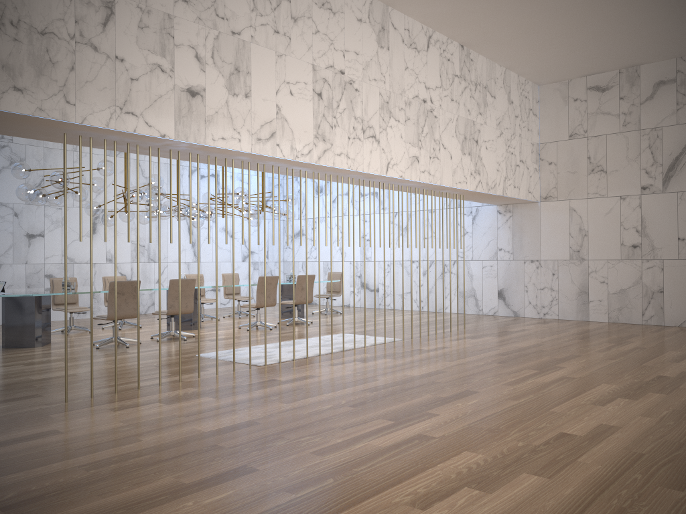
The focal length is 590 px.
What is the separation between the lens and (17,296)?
8.13m

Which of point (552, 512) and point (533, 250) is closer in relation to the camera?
point (552, 512)

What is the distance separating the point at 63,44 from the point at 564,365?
20.6 ft

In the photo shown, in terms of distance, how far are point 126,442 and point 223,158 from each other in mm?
3829

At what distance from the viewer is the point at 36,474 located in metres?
3.56

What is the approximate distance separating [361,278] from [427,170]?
22.6 feet

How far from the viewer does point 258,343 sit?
9.15 m

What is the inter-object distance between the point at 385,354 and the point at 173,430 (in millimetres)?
4003

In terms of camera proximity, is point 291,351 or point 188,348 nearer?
point 291,351

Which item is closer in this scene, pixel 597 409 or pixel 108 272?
pixel 597 409

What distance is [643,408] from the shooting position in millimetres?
5030

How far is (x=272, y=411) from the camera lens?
16.4 feet

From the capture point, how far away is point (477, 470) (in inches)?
141

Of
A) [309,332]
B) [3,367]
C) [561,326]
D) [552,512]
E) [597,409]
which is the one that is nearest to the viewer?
[552,512]

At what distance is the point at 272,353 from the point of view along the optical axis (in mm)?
7996

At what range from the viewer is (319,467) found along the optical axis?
3653 millimetres

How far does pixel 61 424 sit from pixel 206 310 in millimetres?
10713

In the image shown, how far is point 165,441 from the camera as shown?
4.20 m

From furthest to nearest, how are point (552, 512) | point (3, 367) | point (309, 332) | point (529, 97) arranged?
1. point (529, 97)
2. point (309, 332)
3. point (3, 367)
4. point (552, 512)

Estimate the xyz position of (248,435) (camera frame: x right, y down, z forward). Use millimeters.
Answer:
(-692, 1304, 4338)

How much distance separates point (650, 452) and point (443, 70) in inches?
291

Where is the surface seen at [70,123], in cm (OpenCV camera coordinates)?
(-240, -118, 524)

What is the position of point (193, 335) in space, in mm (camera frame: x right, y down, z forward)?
(-2515, 1322, 9978)
